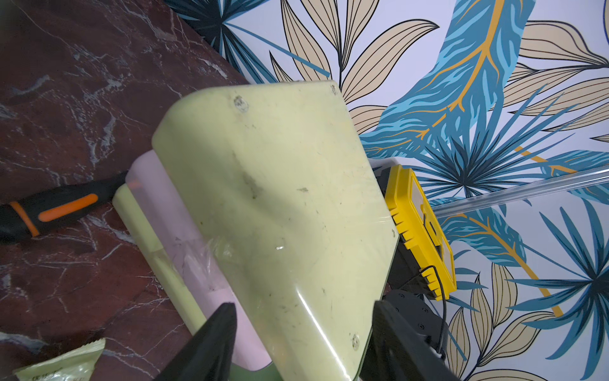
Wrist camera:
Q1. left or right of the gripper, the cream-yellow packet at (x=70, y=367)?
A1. left

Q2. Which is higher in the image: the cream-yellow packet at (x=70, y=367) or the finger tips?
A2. The finger tips are higher in the image.

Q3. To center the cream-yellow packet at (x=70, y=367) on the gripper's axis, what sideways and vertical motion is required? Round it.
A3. Shift 21 cm left and 13 cm down.

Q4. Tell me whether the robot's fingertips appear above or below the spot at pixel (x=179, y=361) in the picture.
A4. In the picture, the robot's fingertips are above the spot at pixel (x=179, y=361).

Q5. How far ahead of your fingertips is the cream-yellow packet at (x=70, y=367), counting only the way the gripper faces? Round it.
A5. Around 4 cm forward.

